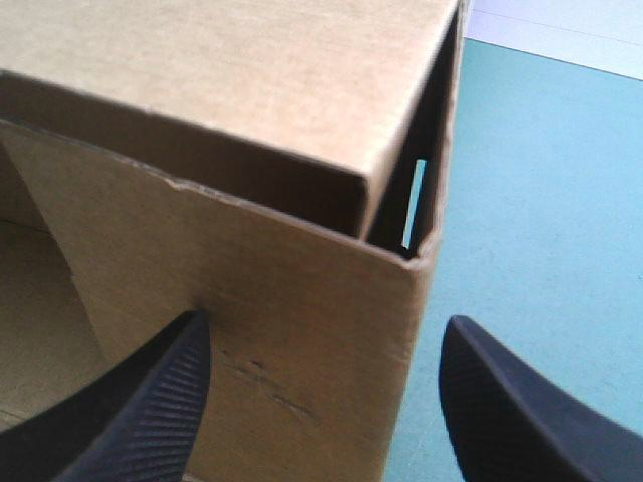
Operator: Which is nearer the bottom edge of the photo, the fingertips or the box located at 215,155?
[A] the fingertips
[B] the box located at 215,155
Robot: A
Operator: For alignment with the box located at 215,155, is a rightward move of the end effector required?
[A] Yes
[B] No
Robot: B
